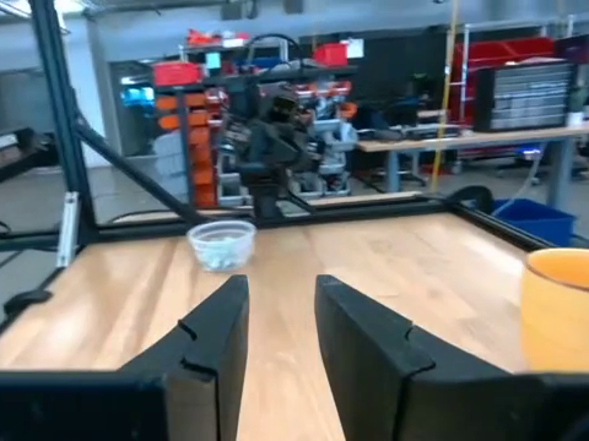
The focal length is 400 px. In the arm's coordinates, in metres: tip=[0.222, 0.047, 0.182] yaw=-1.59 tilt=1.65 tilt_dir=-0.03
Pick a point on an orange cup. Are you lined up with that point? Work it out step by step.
Orange cup: pixel (576, 299)
Where the gripper would land if lowered straight down: below the image
Offset right in the image ≈ 0.218 m
Offset up in the image ≈ 0.155 m
Image right, in the arm's axes = (cos(yaw), sin(yaw)) = (cos(-1.59), sin(-1.59)) = (-0.019, -1.000)
Image up, in the arm's axes = (-sin(yaw), cos(yaw)) = (1.000, -0.019)
Move = offset right × image right + offset up × image up = 0.218 × (-0.019, -1.000) + 0.155 × (1.000, -0.019) = (0.151, -0.221) m
Goal = tip + move = (0.222, 0.047) + (0.151, -0.221) = (0.373, -0.174) m
Length of the move = √(0.151² + (-0.221)²) = 0.268 m
Lined up (within 0.02 m)? 0.268 ≥ 0.02, so no
